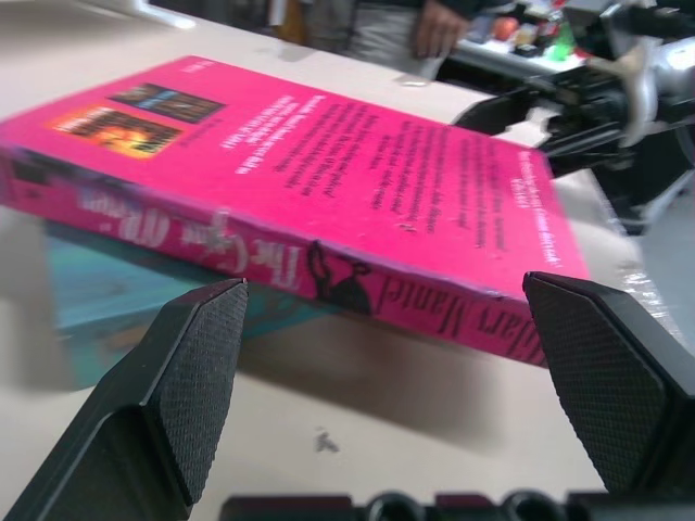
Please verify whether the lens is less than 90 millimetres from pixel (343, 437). no
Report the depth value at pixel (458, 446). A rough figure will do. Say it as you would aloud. one hundred fifty-four millimetres
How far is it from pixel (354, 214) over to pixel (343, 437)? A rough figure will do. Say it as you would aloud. eighty millimetres
